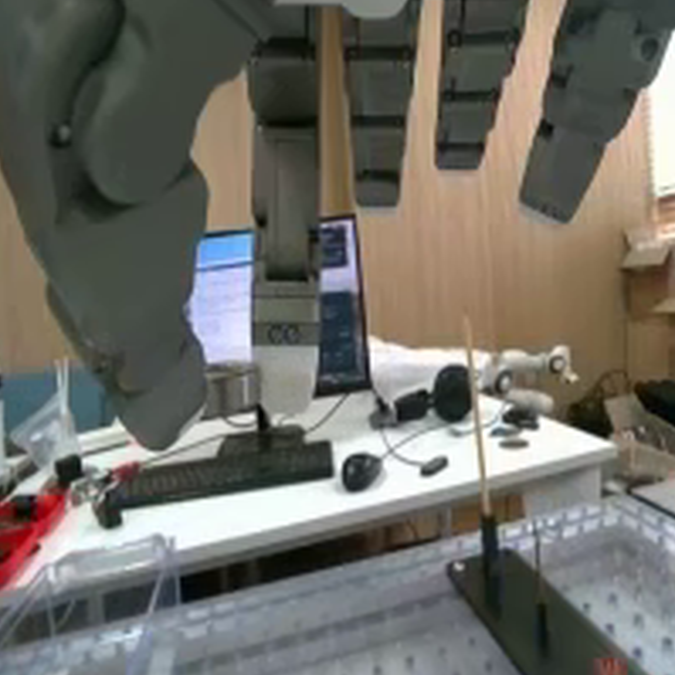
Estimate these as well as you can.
Can you tell me which is farther away, the spot at pixel (11, 408) or the spot at pixel (344, 449)? Reply in plain English.
The more distant is the spot at pixel (11, 408).
From the camera, how far is the spot at pixel (337, 133)? Reply in plain English.
The camera is 2830 millimeters from the spot at pixel (337, 133).
Looking at this photo, is the spot at pixel (188, 469) farther from the camera than the spot at pixel (371, 306)?
no
Can you tell if the spot at pixel (296, 259) is closer to the camera than the spot at pixel (405, 463)?
yes
